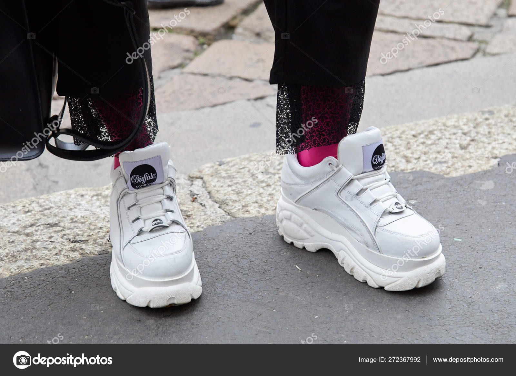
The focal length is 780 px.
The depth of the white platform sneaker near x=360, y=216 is 100.2 centimetres.
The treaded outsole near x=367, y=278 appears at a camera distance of 98.8 centimetres.
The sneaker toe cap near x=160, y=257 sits 94.5 centimetres from the camera.
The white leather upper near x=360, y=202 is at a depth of 100.2 centimetres.
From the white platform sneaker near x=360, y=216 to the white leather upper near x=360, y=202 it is 1.9 centimetres.
